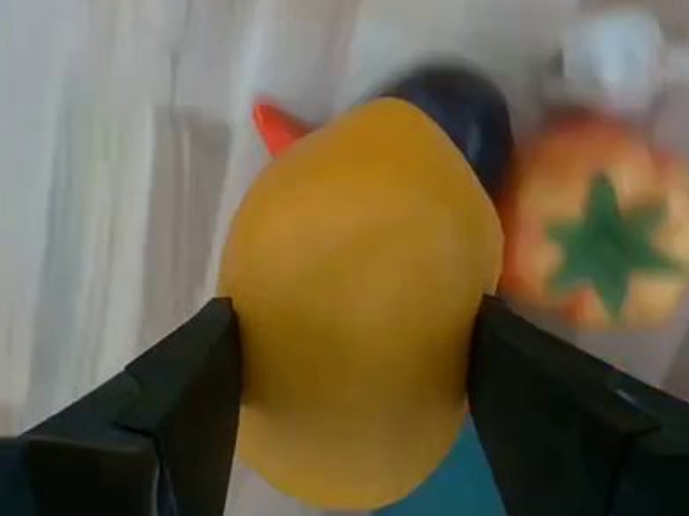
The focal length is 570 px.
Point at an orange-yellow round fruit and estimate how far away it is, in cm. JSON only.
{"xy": [362, 252], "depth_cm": 9.2}
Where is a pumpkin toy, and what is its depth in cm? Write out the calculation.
Position in the image: (607, 223)
Edge pixels: (561, 313), (642, 137)
Span in the image = √((642 − 561)² + (313 − 137)²) = 194 px
Physical span ≈ 6.8 cm
Depth = focal length × physical span / span in the image = 570 × 6.8 / 194 = 20.0 cm
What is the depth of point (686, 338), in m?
0.26
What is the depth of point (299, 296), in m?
0.10
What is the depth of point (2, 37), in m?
0.27
